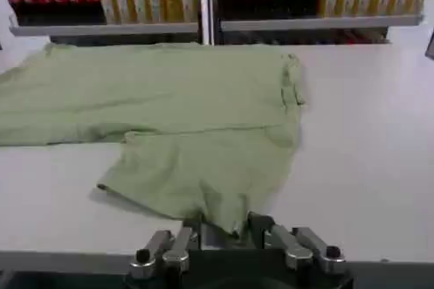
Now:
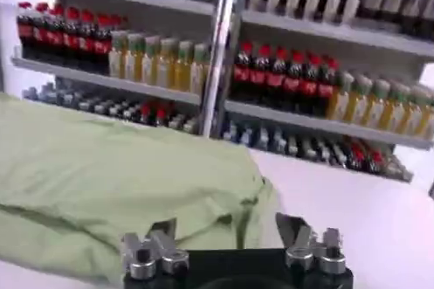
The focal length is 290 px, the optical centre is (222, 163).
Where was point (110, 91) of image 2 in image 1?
[111, 38]
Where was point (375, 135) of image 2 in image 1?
[365, 23]
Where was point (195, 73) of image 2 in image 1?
[186, 1]
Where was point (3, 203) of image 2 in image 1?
[119, 102]
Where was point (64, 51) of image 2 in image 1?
[56, 9]
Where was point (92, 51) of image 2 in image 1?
[83, 1]
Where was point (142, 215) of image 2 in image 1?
[208, 92]
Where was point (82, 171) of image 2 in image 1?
[151, 80]
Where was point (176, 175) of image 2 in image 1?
[216, 70]
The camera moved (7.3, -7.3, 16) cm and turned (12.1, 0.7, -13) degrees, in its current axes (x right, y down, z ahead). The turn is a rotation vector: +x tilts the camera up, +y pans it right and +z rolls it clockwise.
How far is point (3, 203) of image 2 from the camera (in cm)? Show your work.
Same point in image 1: (119, 102)
Lens distortion: small
Without the rotation = (119, 102) rotated by (-12.1, -0.7, 13) degrees = (127, 142)
Disparity in x = 127 - 3 = 124 px
Pixels from centre = 127 - 222 = -95 px
Depth = (focal length · move right - pixels from centre · move ahead) / disparity = (290 · 7.3 - (-95) · 16) / 124 = (2117 - (-1520)) / 124 = 3637 / 124 = 29.3 cm
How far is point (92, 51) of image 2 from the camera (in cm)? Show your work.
Same point in image 1: (83, 1)
Lens distortion: small
Without the rotation = (83, 1) rotated by (-12.1, -0.7, 13) degrees = (122, 49)
Disparity in x = 122 - 92 = 30 px
Pixels from centre = 122 - 222 = -100 px
Depth = (focal length · move right - pixels from centre · move ahead) / disparity = (290 · 7.3 - (-100) · 16) / 30 = (2117 - (-1600)) / 30 = 3717 / 30 = 123.9 cm
